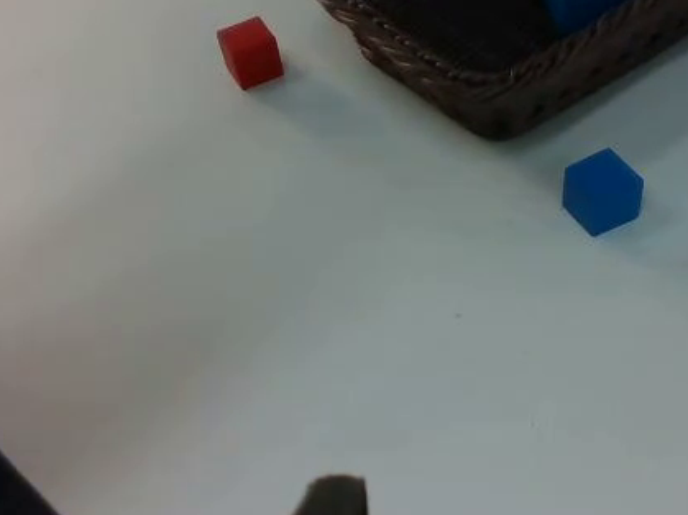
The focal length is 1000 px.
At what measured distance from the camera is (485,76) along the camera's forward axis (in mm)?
512

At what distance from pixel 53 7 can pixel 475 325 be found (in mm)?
410

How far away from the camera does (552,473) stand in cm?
42.7

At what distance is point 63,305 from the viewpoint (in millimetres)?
531

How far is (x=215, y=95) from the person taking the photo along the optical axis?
2.080ft

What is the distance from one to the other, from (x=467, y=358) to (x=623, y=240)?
110mm

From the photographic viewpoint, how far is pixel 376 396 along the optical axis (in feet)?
1.530

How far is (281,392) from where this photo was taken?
0.475m

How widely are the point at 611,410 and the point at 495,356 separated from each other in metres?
0.060

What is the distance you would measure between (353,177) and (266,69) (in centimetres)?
11.0

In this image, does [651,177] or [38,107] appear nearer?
[651,177]

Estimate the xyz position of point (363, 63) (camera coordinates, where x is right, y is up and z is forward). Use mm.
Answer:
(13, 124, 637)

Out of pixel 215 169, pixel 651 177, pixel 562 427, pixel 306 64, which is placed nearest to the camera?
pixel 562 427

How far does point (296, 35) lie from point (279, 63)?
4.2 centimetres

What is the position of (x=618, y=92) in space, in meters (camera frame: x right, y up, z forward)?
(0.163, 0.098, 0.588)

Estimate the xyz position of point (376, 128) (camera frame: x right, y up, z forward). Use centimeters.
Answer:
(2.0, 7.7, 59.4)

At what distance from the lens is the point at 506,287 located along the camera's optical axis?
50.0 centimetres

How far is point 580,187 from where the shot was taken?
50.8 centimetres

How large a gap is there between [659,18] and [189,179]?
281mm

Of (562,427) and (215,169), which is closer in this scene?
(562,427)

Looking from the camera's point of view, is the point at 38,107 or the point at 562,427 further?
the point at 38,107

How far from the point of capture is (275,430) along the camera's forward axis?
461 mm

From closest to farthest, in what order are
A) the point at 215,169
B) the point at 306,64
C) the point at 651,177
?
1. the point at 651,177
2. the point at 215,169
3. the point at 306,64
